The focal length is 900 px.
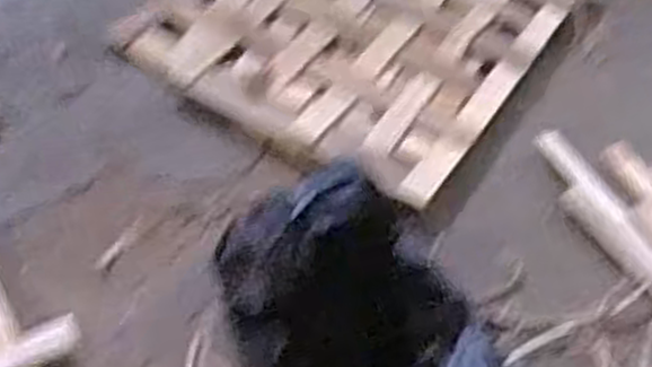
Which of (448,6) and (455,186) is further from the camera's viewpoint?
(448,6)

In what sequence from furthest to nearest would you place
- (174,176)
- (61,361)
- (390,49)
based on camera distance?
(390,49) > (174,176) > (61,361)

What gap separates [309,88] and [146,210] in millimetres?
159

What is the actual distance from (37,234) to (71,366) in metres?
0.099

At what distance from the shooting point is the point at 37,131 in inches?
25.89

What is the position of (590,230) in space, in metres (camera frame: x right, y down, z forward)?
(0.188, 0.034, 0.635)

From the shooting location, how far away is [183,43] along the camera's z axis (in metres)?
0.712

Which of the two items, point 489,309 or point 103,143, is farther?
point 103,143

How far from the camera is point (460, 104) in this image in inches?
27.32

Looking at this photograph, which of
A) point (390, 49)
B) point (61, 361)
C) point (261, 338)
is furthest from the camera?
point (390, 49)

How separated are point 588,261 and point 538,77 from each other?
18.3 cm

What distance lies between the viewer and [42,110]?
674mm

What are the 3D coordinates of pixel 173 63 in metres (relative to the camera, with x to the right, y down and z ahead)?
(-0.120, -0.094, 0.705)

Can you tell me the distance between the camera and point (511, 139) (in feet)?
2.245

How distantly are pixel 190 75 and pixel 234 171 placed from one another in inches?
3.84

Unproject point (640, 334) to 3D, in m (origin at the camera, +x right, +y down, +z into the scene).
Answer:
(0.200, 0.096, 0.571)

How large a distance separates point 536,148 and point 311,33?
0.203m

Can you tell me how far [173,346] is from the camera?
558 mm

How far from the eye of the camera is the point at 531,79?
73.2 cm

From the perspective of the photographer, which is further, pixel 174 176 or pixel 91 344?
pixel 174 176

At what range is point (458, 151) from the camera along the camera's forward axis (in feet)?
2.178

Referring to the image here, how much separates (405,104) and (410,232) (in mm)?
115

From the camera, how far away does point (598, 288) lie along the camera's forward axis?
23.69 inches
